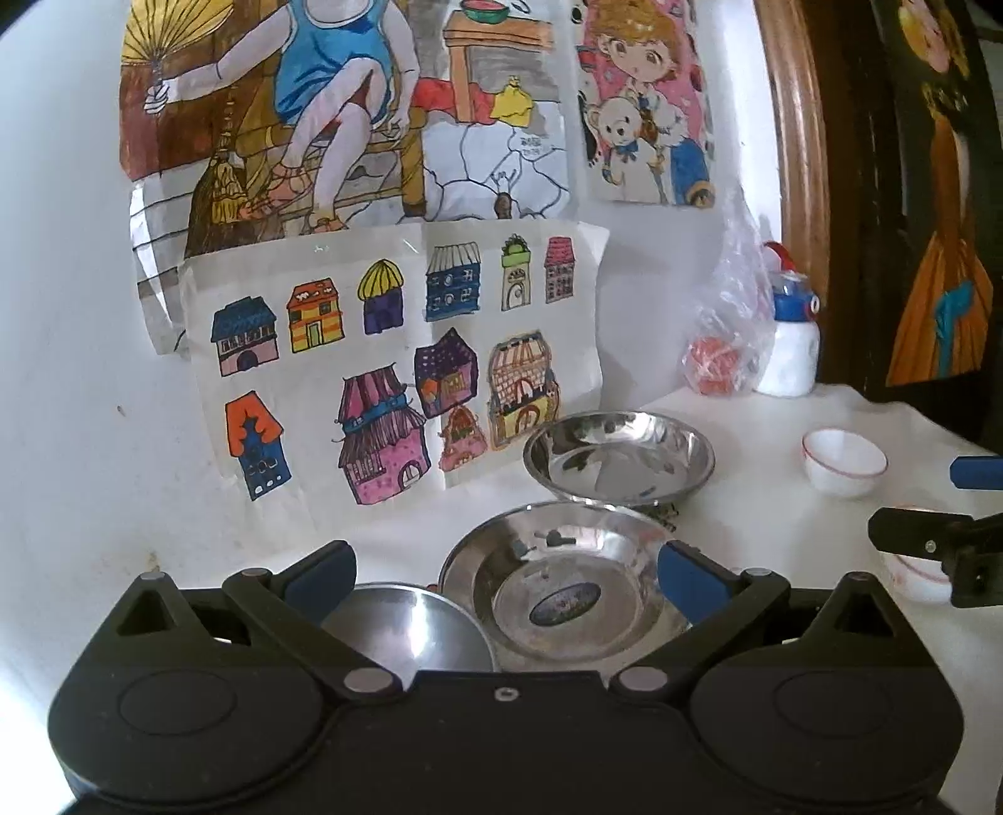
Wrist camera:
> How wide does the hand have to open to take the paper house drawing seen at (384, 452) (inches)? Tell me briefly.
About 2.8 inches.
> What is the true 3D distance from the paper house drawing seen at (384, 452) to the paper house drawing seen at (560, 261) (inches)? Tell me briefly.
approx 9.3 inches
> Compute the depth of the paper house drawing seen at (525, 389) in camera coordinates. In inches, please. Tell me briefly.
Roughly 17.2 inches.
